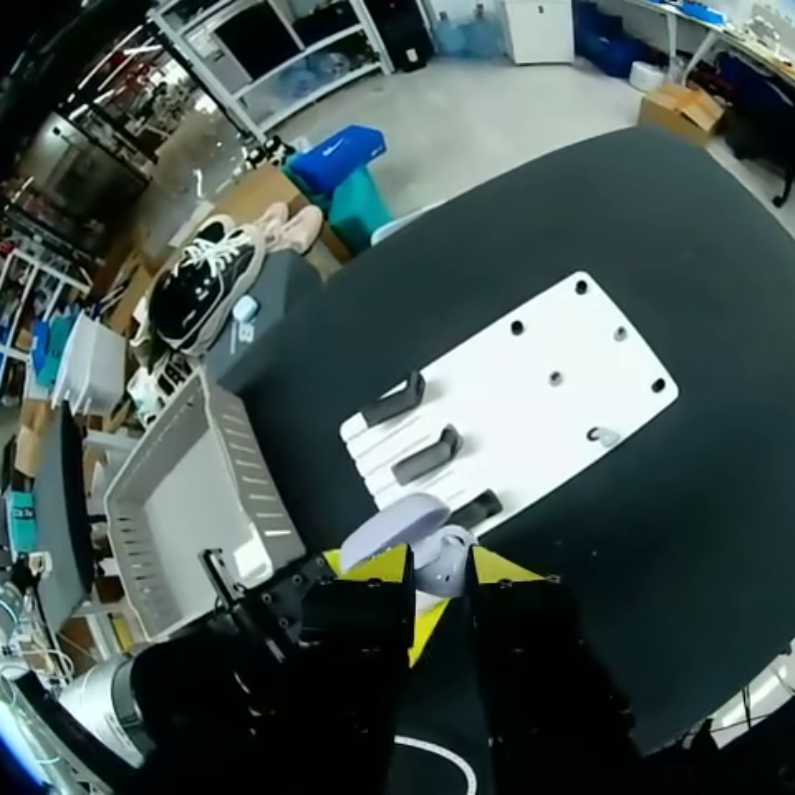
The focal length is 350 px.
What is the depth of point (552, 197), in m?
0.350
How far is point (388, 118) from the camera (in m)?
1.572
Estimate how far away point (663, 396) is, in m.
0.276
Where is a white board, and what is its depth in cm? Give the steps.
Position in the image: (527, 396)
Endpoints: (461, 345), (554, 488)
Apparent size = √((554 - 461)² + (488 - 345)²) = 171 px
Physical size ≈ 15.8 cm
Distance = focal length · physical size / apparent size = 350 · 15.8 / 171 = 32.3 cm
